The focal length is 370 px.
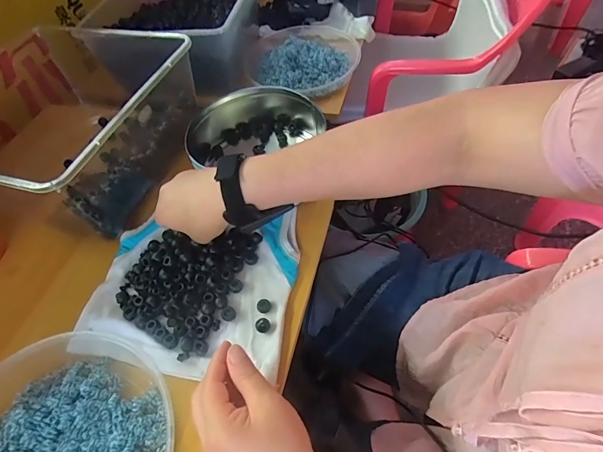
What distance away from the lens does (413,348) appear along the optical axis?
0.468m

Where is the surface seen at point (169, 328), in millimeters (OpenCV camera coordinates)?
(-148, 114, 414)

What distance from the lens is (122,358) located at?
0.399m

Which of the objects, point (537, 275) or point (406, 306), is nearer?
point (537, 275)

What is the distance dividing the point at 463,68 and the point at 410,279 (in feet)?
1.560

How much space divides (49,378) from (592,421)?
469mm

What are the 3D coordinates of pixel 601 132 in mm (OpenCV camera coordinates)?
(193, -60, 238)

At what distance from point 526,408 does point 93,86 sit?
3.145ft

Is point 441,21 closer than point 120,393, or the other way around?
point 120,393

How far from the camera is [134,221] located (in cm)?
50.5

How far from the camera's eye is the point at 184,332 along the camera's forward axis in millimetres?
406

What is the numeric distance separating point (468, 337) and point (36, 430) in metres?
0.451

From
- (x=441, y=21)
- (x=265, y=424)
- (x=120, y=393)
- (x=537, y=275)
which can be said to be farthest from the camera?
(x=441, y=21)

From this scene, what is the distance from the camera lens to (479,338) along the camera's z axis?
418 mm

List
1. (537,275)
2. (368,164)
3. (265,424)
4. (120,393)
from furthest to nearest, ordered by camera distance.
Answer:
1. (537,275)
2. (120,393)
3. (368,164)
4. (265,424)

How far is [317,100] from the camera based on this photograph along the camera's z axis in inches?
27.68

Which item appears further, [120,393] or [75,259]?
[75,259]

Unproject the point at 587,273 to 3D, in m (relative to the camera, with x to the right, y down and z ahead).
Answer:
(0.189, 0.032, 0.245)

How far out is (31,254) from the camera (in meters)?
0.498

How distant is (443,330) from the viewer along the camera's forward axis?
0.451m

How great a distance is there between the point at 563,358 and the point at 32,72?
91.3 centimetres

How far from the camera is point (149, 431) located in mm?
351

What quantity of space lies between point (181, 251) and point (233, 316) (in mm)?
105
